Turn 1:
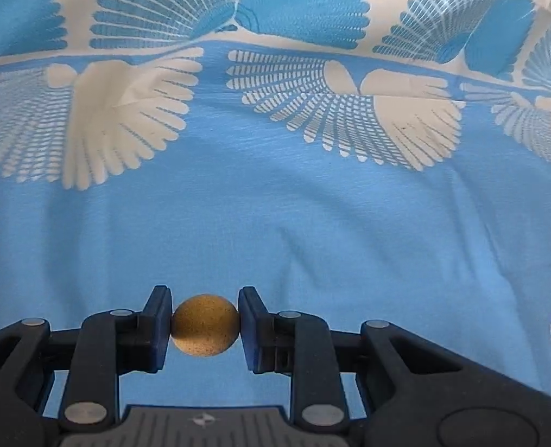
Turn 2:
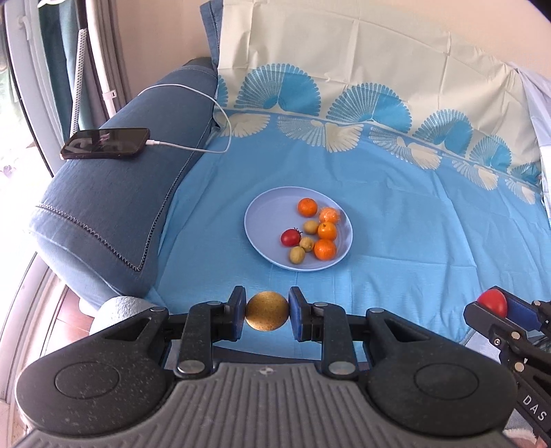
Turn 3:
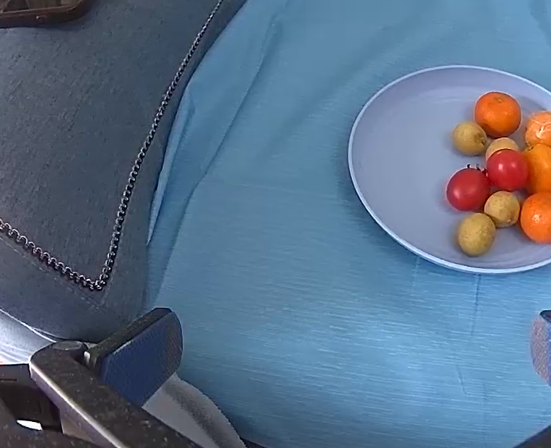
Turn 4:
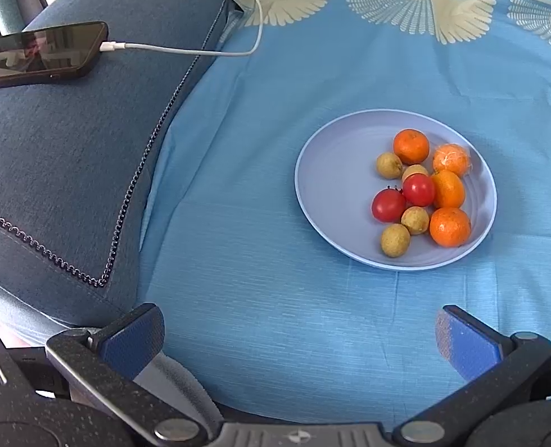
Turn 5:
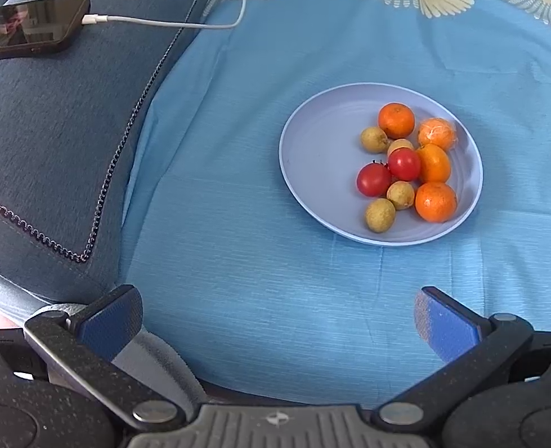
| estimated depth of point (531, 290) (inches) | 13 |
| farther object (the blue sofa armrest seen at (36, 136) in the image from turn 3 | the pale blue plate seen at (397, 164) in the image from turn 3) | pale blue plate |
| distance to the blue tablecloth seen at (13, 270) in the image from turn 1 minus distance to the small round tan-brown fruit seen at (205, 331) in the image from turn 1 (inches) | 4 |
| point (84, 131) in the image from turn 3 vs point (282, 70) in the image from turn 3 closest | point (84, 131) in the image from turn 3 |
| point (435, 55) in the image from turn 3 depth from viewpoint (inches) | 18 |
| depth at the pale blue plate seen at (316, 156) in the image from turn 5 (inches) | 16 |
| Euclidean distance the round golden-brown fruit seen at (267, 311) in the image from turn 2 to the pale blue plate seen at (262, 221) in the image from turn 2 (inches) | 14 |
